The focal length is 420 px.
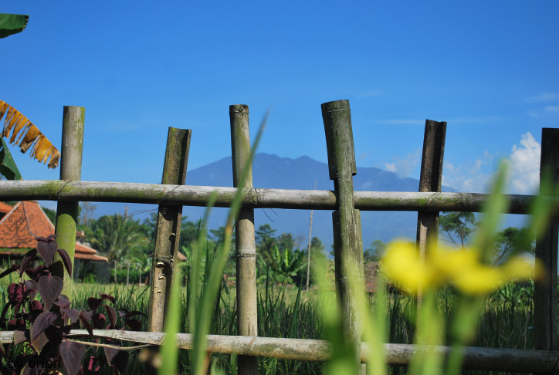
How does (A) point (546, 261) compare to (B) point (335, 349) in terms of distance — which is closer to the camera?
(B) point (335, 349)

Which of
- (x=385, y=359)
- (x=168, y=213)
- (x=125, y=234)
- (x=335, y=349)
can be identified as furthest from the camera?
(x=125, y=234)

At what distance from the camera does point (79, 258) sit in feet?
84.7

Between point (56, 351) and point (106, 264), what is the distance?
36804 mm

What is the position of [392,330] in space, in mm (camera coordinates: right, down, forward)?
(609, 771, 2283)

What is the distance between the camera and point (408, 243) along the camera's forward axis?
1.56 feet

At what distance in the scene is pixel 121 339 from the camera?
200 cm

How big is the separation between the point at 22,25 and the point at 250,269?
3.81 m

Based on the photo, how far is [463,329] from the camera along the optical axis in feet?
0.80

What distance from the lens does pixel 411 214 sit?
2.25 metres

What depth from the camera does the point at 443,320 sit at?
7.38ft

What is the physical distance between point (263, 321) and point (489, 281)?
2.26 metres

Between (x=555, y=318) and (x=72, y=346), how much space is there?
229 cm

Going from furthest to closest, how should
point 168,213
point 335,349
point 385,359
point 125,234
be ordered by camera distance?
point 125,234 > point 168,213 > point 385,359 > point 335,349

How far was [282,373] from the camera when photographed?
7.47 feet

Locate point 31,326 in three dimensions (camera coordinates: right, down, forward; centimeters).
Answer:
(-103, 58, 176)

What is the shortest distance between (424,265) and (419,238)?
186cm

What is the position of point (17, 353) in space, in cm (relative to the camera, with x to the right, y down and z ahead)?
(-141, 89, 227)

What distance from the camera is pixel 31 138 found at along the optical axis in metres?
5.98

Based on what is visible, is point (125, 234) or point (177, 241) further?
point (125, 234)

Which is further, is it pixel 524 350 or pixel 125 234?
pixel 125 234

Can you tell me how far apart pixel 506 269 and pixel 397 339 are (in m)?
2.47

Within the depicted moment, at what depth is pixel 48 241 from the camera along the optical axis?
1.86 metres
